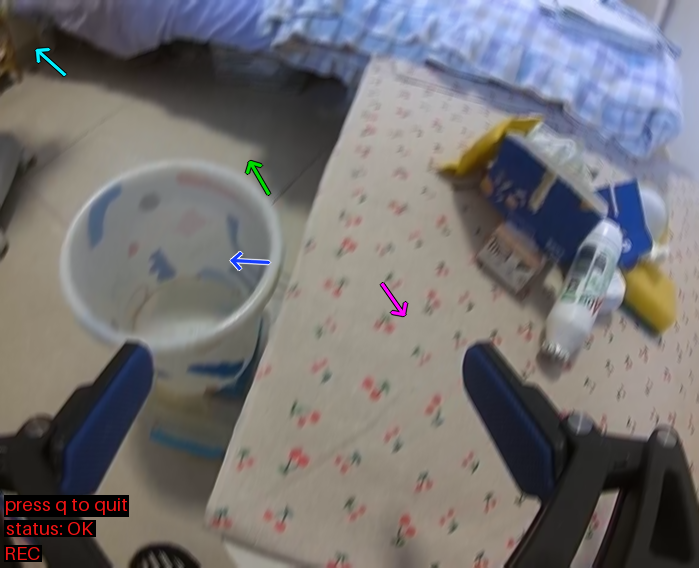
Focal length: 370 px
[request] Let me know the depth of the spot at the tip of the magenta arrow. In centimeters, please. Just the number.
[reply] 25.9
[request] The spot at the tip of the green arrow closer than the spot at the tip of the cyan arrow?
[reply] yes
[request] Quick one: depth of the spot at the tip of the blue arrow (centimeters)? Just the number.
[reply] 40.7
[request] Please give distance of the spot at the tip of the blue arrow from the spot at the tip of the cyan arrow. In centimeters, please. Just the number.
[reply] 169.0
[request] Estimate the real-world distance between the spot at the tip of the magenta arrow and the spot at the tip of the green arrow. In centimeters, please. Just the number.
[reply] 63.2
